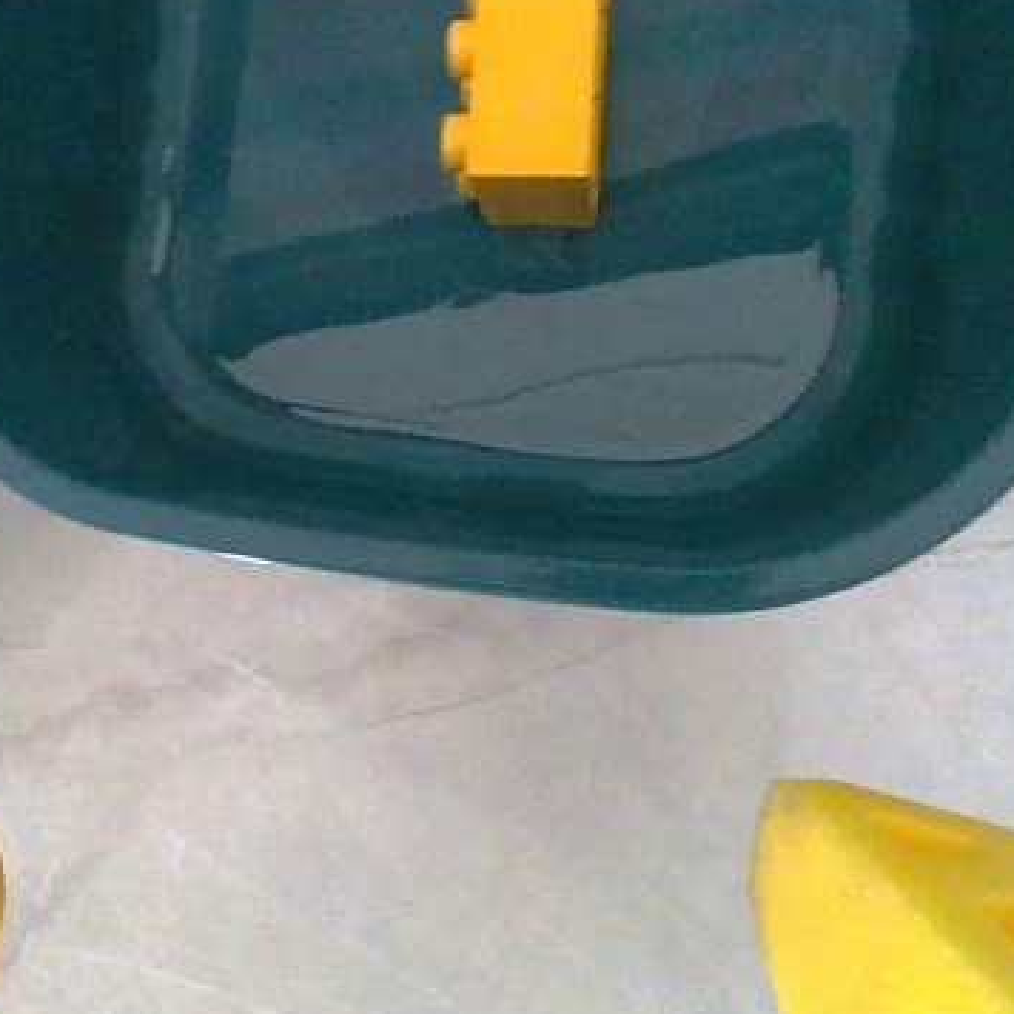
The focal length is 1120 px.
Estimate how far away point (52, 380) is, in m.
0.184
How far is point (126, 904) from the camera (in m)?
0.212
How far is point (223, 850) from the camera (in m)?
0.209
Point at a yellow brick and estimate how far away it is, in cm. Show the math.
Pixel: (531, 9)
Endpoints: (449, 48), (608, 55)
Span in the image = √((608 - 449)² + (55 - 48)²) = 159 px
Actual span ≈ 2.6 cm
Depth = focal length · actual span / span in the image = 1120 · 2.6 / 159 = 18.3 cm
